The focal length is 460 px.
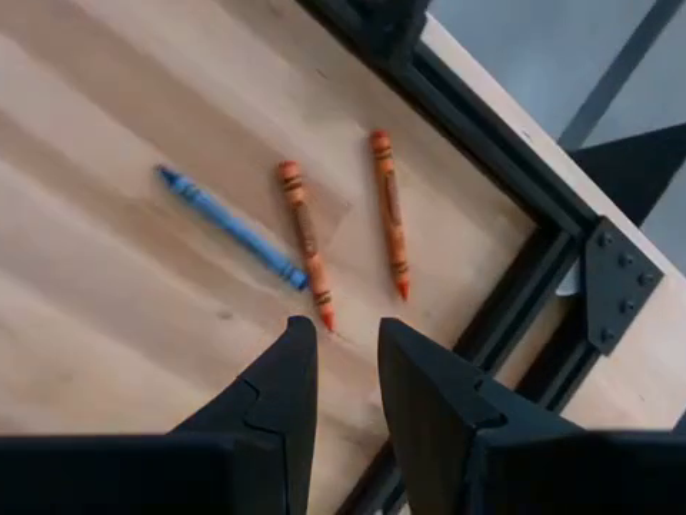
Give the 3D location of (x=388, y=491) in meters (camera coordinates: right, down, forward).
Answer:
(0.025, 0.131, 0.260)

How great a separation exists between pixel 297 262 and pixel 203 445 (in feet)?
0.676

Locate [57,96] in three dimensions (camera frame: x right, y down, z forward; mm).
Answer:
(-125, -71, 193)

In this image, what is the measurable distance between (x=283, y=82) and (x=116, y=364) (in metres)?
0.160

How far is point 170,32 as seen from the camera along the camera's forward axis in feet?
0.668

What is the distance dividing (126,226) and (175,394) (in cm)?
8.8

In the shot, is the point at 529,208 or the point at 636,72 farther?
the point at 636,72

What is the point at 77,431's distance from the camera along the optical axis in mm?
217

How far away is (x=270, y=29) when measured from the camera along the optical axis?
0.217 metres

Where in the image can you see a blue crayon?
[229, 226]

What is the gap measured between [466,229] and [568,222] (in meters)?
0.055

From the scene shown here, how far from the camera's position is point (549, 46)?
1.113m

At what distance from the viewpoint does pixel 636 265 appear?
0.279 meters

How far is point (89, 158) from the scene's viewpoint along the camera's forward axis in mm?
201

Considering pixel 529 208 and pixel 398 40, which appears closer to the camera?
pixel 398 40

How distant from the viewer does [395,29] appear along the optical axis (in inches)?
8.19

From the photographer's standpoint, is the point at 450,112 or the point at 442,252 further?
the point at 442,252

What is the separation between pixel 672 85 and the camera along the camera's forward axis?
1206 mm
